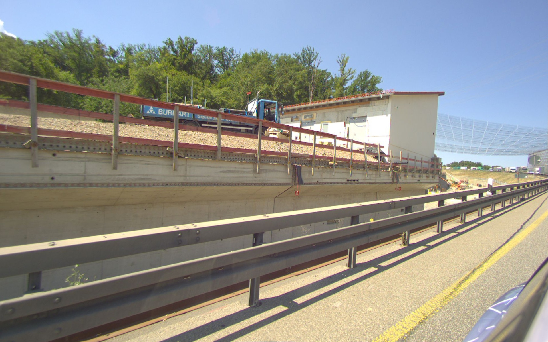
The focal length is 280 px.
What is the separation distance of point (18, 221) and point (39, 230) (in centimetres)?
50

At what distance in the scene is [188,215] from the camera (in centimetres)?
1024

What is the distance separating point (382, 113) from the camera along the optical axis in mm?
20123

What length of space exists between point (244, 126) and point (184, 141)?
856cm

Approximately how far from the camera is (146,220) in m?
9.24

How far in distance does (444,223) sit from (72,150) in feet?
34.8

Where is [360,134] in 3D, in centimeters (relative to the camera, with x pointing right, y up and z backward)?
(682, 239, -2139)

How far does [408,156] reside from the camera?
2200cm

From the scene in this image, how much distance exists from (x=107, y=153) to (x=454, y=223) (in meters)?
9.79

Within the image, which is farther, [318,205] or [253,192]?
[318,205]

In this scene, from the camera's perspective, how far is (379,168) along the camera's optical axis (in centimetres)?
1743

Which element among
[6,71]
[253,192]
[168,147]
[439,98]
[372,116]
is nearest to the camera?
[6,71]

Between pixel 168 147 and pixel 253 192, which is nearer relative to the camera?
pixel 168 147

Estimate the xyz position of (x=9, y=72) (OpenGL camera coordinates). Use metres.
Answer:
(-5.56, 1.95, -6.03)

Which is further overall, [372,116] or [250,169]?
[372,116]

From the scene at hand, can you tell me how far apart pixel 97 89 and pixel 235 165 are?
4729 mm

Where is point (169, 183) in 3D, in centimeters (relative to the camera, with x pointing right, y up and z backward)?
(-304, -45, -859)

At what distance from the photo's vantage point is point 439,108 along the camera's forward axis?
26.7 meters

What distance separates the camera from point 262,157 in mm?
11013

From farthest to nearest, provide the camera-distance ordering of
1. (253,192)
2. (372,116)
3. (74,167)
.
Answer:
(372,116) > (253,192) > (74,167)

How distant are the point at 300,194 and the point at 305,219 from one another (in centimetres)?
136

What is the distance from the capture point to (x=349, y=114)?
72.8 ft

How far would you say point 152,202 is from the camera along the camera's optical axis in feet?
30.7
